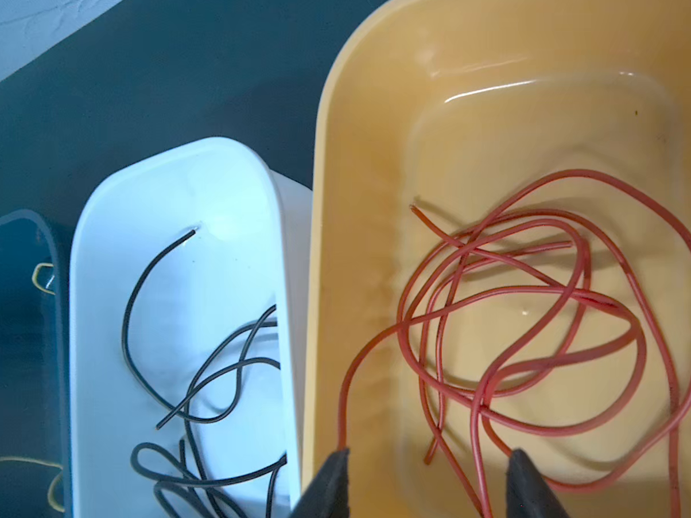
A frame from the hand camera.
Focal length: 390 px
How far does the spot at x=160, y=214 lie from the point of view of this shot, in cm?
The depth is 28.5 cm.

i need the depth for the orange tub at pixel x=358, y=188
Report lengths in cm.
It's 18.3 cm away.

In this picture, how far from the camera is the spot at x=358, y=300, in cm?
Roughly 18.5 cm.

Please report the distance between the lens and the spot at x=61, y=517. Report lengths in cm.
Estimated at 38.1 cm.

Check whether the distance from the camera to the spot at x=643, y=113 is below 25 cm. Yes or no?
yes

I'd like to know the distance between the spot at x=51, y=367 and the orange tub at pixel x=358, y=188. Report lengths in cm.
Roughly 35.9 cm.

